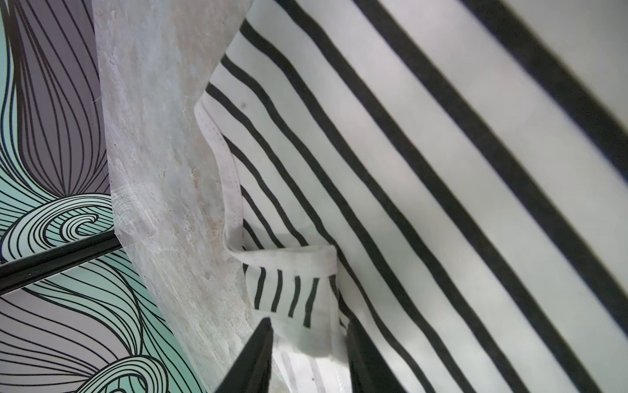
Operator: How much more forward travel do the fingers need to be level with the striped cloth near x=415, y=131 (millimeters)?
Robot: 16 millimeters
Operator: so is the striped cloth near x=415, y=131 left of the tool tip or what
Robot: no
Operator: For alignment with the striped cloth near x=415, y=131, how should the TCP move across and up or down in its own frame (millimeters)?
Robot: right 36 millimeters, up 73 millimeters
